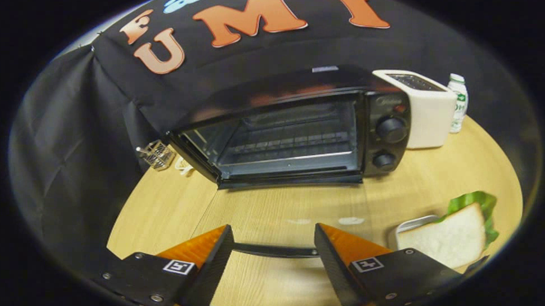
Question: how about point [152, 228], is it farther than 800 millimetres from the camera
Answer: no

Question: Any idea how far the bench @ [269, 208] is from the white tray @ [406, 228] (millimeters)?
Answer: 237 millimetres

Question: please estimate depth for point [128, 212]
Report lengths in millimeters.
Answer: 477 millimetres

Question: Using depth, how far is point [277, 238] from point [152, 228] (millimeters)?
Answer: 355 millimetres

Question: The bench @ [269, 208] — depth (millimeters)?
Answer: 318 millimetres

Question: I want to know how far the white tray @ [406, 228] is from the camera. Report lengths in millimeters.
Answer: 188 millimetres

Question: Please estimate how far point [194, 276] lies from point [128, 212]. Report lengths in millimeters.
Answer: 652 millimetres

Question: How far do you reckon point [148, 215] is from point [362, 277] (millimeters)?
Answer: 564 millimetres

